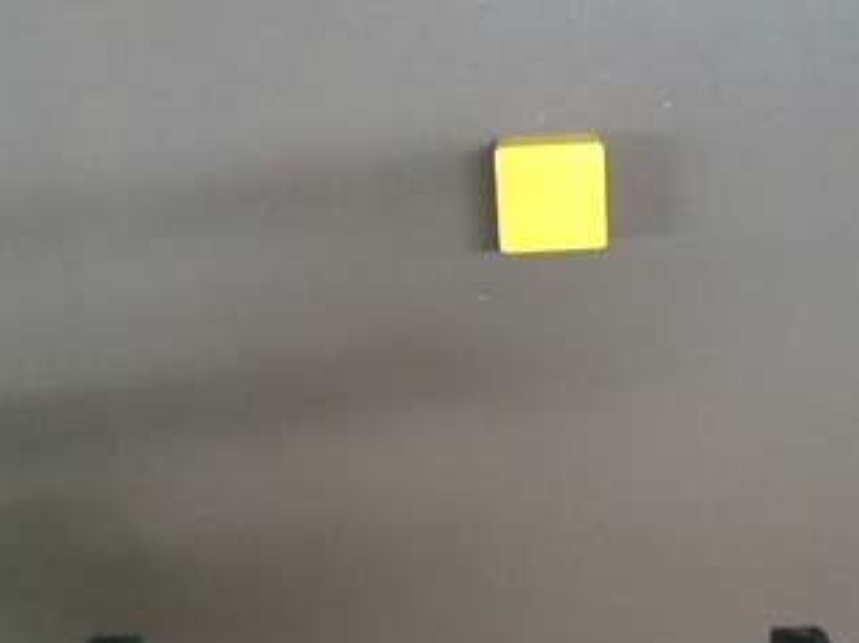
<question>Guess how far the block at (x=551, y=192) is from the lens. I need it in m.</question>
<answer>approximately 0.507m</answer>
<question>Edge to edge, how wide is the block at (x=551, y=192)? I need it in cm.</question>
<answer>approximately 5.4cm</answer>
